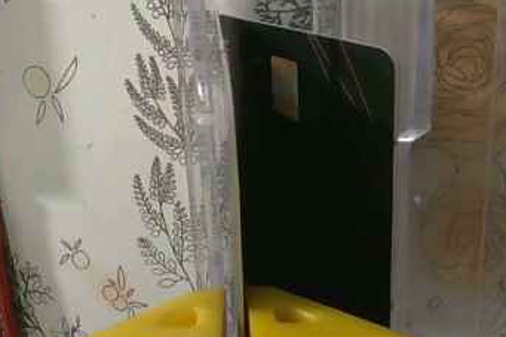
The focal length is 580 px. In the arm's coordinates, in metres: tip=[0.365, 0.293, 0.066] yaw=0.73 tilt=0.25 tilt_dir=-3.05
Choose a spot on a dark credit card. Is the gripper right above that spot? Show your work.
Dark credit card: pixel (321, 168)
Where the gripper would land: (247, 273)
Gap right in the picture ≈ 0.013 m
Gap up in the picture ≈ 0.022 m
Picture right, in the arm's axes = (cos(yaw), sin(yaw)) = (cos(0.73), sin(0.73)) = (0.745, 0.667)
Picture up, in the arm's axes = (-sin(yaw), cos(yaw)) = (-0.667, 0.745)
Move = gap right * picture right + gap up * picture up = 0.013 * (0.745, 0.667) + 0.022 * (-0.667, 0.745) = (-0.005, 0.025) m
Target = tip + move = (0.365, 0.293) + (-0.005, 0.025) = (0.360, 0.318) m
Distance to move = sqrt((-0.005)^2 + 0.025^2) = 0.025 m
Lined up (within 0.02 m)? 0.025 >= 0.02, so no
